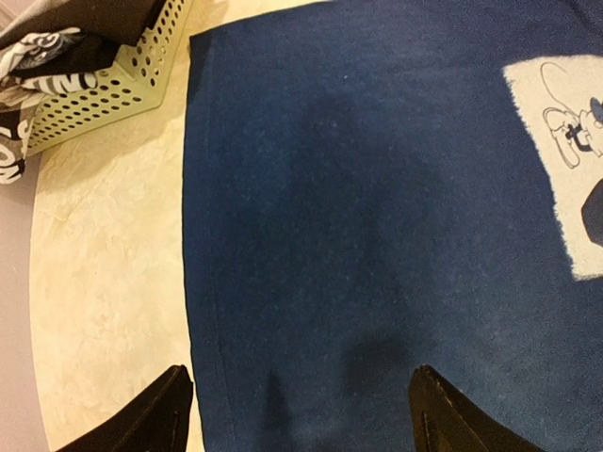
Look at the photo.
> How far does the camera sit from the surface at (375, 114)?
21.6 cm.
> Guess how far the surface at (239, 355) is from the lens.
19.5 cm.
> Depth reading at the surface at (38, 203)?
30.2 cm.
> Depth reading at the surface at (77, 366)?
22.7 cm.
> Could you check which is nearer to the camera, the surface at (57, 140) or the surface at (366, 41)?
The surface at (366, 41).
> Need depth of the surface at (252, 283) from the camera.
20.6 cm.
